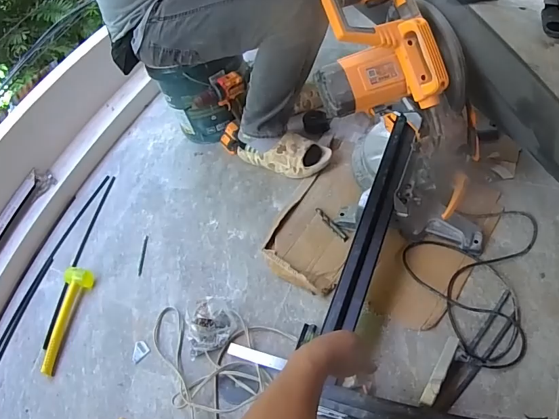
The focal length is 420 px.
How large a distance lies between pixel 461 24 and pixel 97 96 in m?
1.370

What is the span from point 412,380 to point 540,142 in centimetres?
49.5

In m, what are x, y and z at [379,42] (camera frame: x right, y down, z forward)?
(0.159, -0.282, 0.646)

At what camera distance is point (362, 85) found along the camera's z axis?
2.238 ft

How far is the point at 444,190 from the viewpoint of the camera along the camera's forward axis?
826 millimetres

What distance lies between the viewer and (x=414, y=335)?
754 mm

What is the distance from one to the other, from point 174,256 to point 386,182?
1.802 ft

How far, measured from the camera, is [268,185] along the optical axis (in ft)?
3.637

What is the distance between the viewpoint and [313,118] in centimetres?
120.2

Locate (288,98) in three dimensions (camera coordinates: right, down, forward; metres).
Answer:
(0.017, -0.266, 0.982)

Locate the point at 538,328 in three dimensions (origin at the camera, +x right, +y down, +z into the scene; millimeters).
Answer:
(497, 241, 678)

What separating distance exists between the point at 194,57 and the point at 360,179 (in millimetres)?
511

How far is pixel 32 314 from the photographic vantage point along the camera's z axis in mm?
1005

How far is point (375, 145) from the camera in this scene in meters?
0.991

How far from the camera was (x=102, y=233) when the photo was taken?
113.3 cm

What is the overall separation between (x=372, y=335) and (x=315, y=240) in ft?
0.877

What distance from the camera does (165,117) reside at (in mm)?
1453
